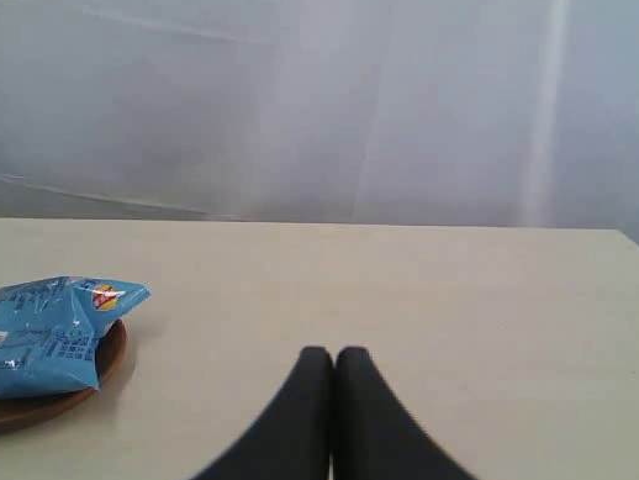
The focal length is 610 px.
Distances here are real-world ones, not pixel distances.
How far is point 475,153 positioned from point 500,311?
0.466 metres

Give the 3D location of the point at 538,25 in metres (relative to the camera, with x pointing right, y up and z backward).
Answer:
(0.315, 0.309, -0.881)

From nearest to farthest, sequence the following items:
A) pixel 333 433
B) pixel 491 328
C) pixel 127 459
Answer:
1. pixel 333 433
2. pixel 127 459
3. pixel 491 328

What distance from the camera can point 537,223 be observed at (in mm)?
1014

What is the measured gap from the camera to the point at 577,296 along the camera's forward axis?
1.927 feet

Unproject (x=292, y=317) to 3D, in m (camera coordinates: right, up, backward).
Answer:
(-0.023, -0.067, -0.525)

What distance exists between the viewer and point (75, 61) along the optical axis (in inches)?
34.59

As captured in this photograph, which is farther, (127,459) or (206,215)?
(206,215)

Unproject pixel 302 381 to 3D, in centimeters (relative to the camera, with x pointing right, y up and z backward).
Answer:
(-0.3, -2.3, -9.9)

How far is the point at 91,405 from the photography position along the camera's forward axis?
413 millimetres

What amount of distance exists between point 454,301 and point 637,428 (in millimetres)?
183

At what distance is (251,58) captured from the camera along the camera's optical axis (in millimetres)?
890

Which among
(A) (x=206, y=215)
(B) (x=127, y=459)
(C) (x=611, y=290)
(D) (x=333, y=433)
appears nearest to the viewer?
(D) (x=333, y=433)

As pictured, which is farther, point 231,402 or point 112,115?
point 112,115

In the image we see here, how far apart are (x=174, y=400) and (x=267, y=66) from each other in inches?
23.67

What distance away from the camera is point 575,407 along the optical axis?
43.9 cm

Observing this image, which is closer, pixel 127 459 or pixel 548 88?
pixel 127 459

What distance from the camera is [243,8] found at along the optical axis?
85.6 centimetres

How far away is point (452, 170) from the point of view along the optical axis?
97.7 centimetres

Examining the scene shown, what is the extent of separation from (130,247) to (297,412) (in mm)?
574

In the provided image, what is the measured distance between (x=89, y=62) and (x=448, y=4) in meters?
0.520

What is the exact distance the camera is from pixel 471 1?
864 millimetres

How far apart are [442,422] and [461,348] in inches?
3.72
